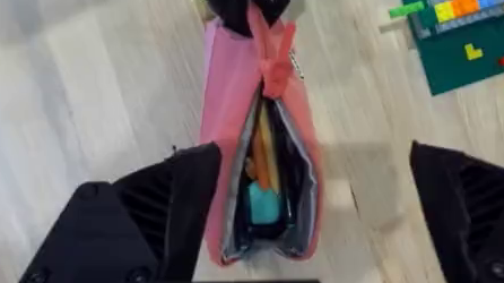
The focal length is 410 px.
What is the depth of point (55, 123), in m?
0.38
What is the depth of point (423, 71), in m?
0.43
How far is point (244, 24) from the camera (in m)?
0.32
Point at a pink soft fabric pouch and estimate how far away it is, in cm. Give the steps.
Location: (252, 78)
Endpoints: (253, 6), (265, 246)
Size in pixels = sqrt((265 - 253)^2 + (246 - 6)^2) = 240 px
Physical size: about 20.4 cm
Distance from the camera = focal length * physical size / size in pixels = 410 * 20.4 / 240 = 34.9 cm
